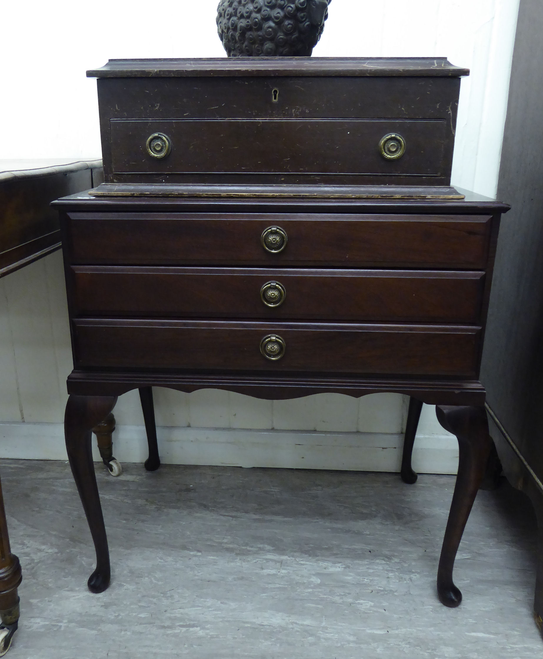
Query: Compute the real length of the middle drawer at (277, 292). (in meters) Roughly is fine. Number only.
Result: 0.54
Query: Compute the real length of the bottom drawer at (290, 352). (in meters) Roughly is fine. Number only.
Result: 0.54
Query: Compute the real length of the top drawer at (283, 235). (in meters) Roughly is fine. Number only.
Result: 0.55
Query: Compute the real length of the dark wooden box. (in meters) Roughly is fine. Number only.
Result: 0.46
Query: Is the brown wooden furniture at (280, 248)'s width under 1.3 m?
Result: yes
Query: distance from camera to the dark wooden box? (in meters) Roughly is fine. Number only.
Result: 1.06
